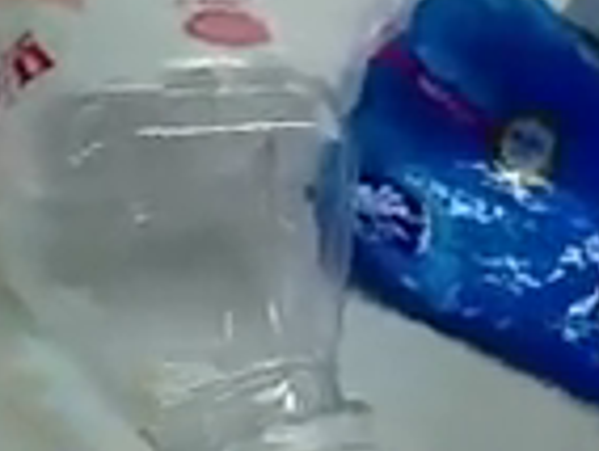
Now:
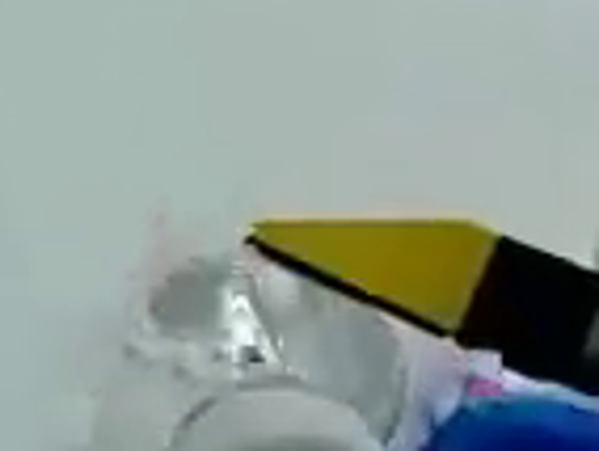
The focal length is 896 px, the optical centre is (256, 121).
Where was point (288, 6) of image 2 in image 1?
out of view
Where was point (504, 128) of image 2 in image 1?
out of view
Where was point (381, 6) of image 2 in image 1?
out of view
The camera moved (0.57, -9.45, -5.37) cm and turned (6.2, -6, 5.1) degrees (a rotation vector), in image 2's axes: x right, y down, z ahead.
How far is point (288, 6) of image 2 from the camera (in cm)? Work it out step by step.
Match in image 1: out of view, so can't triangulate
Estimated depth: about 43.2 cm
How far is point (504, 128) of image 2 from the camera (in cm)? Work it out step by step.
Match in image 1: out of view, so can't triangulate
Estimated depth: about 39.9 cm
